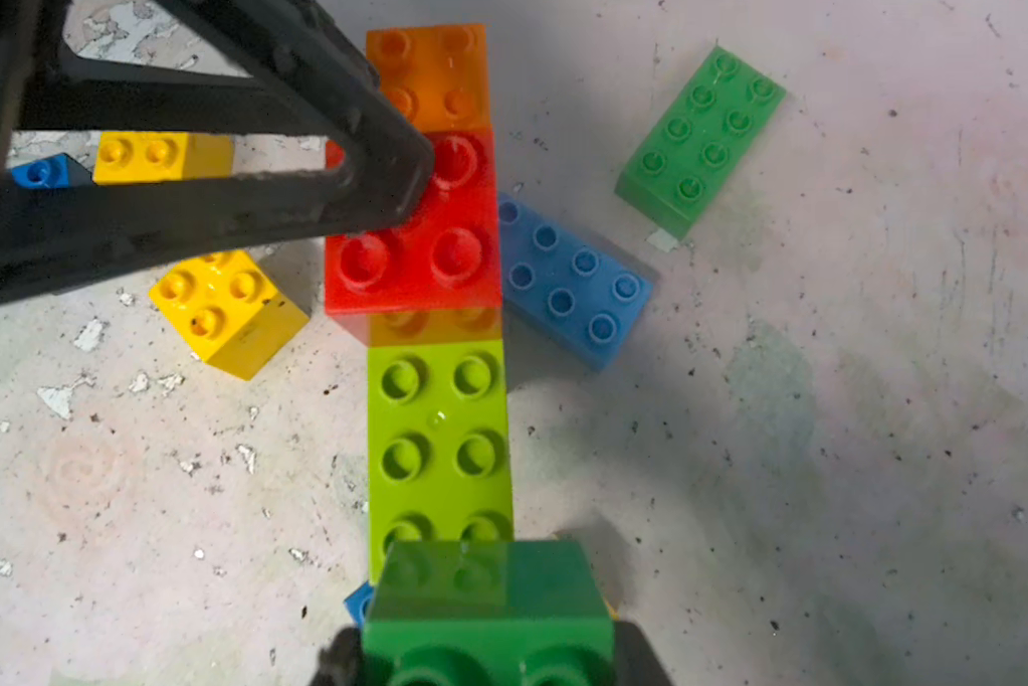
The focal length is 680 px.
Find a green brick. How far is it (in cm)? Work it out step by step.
Position in the image: (693, 150)
Edges: (645, 214), (753, 69)
Span in the image = sqrt((753 - 645)^2 + (214 - 69)^2) = 181 px
Actual span ≈ 6.8 cm
Distance = focal length * actual span / span in the image = 680 * 6.8 / 181 = 25.5 cm
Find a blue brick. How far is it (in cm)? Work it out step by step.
Position in the image: (573, 288)
Edges: (531, 322), (580, 239)
Span in the image = sqrt((580 - 531)^2 + (322 - 239)^2) = 96 px
Actual span ≈ 3.2 cm
Distance = focal length * actual span / span in the image = 680 * 3.2 / 96 = 22.7 cm
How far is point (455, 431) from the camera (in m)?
0.14
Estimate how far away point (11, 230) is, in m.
0.09
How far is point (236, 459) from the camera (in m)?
0.25
